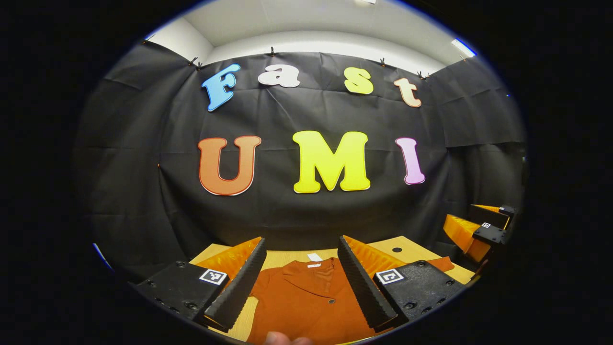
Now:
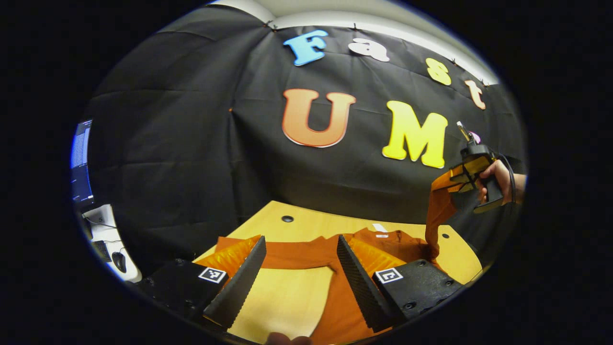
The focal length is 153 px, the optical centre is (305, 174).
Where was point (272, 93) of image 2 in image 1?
[189, 145]
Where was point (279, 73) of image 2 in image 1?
[195, 121]
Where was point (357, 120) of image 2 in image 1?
[264, 161]
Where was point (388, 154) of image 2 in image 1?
[300, 189]
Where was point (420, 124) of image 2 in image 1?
[333, 150]
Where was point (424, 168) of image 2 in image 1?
[344, 195]
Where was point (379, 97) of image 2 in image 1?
[285, 130]
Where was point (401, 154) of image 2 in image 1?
[314, 187]
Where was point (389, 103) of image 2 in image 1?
[295, 136]
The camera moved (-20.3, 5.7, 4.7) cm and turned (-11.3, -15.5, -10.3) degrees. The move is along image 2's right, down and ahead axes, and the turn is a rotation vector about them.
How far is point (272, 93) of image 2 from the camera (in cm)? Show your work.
In image 1: (189, 145)
Lens distortion: too large to triangulate
Depth ≈ 62.8 cm
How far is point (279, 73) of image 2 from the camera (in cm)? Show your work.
In image 1: (195, 121)
Lens distortion: too large to triangulate
Depth ≈ 61.0 cm
